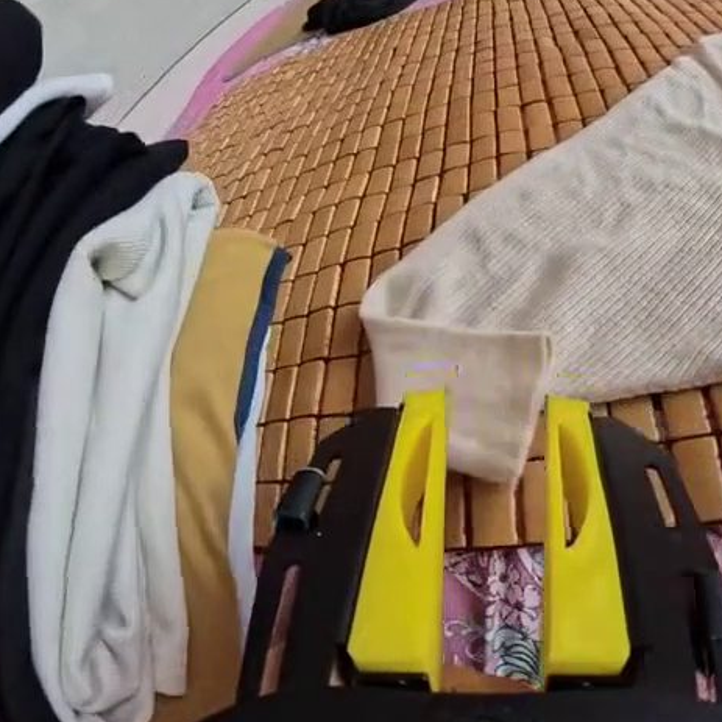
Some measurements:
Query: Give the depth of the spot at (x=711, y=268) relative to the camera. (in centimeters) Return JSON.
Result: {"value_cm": 19.6}
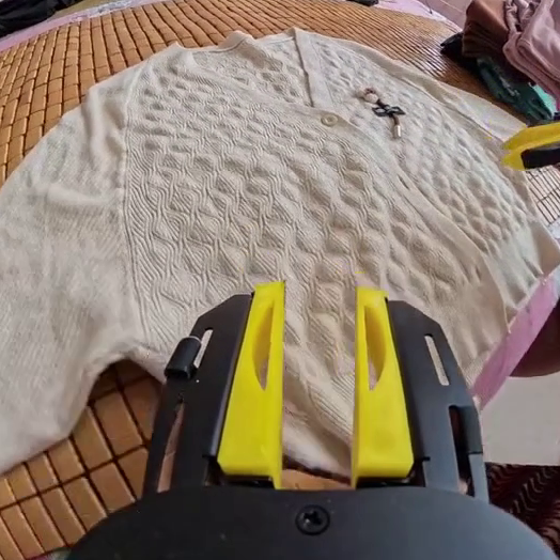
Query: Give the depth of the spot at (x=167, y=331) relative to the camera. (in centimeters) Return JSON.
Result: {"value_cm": 20.8}
